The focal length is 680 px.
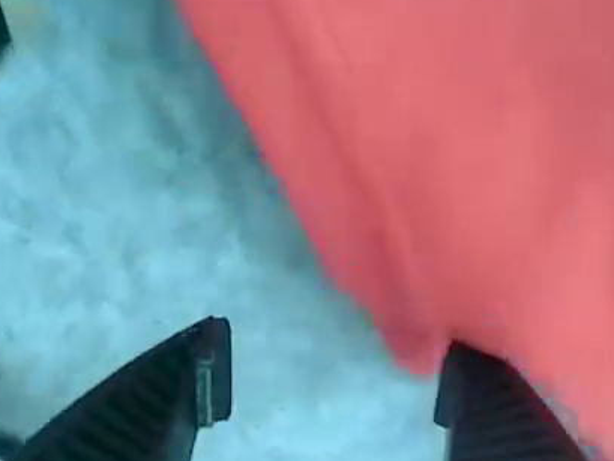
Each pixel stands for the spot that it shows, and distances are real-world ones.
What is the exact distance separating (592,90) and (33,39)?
3.47 inches

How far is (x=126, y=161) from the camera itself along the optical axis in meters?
0.12

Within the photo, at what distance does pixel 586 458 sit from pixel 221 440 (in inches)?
4.65

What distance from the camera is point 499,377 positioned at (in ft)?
0.38

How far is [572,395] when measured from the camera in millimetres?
150

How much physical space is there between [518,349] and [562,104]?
2.11 inches

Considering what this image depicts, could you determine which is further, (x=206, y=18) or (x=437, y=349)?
(x=437, y=349)

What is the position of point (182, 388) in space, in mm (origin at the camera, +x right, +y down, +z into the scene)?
(-21, 26, 111)

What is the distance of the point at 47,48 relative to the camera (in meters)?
0.11

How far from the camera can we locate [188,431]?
11.2cm

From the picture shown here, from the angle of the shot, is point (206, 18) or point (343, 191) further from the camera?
point (343, 191)

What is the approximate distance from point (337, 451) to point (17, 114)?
12.0 centimetres

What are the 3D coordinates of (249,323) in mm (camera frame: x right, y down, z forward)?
(-13, 21, 153)

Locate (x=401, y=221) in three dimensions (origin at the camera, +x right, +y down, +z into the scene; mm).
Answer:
(18, -2, 127)

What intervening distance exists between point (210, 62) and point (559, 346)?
90mm

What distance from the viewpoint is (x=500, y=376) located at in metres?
0.12

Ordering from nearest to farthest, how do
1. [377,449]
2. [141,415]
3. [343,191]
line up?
[141,415], [343,191], [377,449]

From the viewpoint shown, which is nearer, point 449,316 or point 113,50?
point 113,50

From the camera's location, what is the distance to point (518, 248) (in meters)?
0.13

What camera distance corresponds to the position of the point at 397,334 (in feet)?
0.48

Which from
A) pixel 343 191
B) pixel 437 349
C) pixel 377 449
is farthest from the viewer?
pixel 377 449

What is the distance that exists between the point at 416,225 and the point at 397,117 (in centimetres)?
2.4

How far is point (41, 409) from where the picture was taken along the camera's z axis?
192 millimetres
